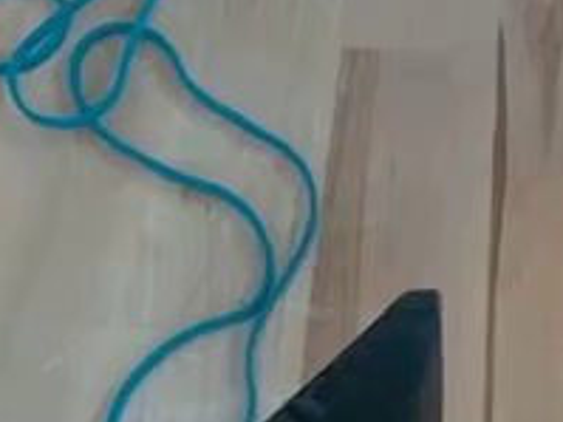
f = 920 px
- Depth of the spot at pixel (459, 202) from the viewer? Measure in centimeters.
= 23.6
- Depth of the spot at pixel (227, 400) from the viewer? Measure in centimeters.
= 22.1
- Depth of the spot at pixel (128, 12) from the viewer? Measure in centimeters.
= 26.5
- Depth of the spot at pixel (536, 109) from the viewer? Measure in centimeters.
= 24.5
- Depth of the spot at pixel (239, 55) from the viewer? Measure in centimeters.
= 25.8
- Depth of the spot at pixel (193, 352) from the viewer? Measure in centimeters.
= 22.6
